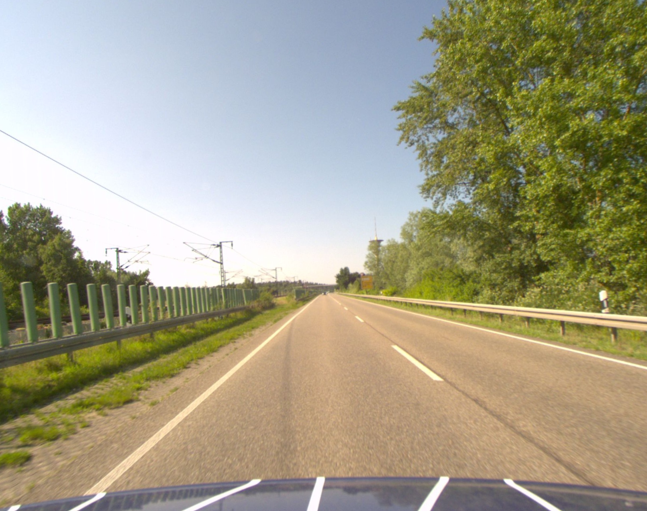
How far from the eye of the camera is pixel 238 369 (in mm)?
7853

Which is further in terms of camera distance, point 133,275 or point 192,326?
point 133,275

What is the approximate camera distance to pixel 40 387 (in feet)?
22.1

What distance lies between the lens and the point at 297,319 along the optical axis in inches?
839

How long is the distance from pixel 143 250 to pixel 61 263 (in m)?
37.6

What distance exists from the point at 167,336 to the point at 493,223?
20.4m

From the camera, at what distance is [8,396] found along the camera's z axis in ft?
20.0

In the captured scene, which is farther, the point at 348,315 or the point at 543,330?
the point at 348,315

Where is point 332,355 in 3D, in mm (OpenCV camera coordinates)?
(229, 2603, 9223)

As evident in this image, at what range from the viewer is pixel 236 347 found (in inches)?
448

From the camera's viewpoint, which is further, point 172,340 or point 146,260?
point 146,260

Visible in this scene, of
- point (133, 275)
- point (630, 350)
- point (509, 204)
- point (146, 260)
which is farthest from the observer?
point (133, 275)

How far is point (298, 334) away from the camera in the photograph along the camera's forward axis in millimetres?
13771

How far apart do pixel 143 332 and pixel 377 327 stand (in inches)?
372

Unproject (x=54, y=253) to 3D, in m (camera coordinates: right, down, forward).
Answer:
(-49.55, -0.10, 67.40)

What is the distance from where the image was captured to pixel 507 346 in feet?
32.9

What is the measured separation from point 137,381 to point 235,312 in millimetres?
15257

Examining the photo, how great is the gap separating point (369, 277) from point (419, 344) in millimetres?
59812

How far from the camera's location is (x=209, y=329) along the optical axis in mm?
16281

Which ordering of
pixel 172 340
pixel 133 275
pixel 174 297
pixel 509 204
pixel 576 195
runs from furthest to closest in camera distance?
pixel 133 275
pixel 509 204
pixel 576 195
pixel 174 297
pixel 172 340

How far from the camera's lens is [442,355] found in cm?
896

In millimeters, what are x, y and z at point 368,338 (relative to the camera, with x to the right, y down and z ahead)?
(1546, 2886, 12253)

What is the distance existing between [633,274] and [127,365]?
18674 millimetres
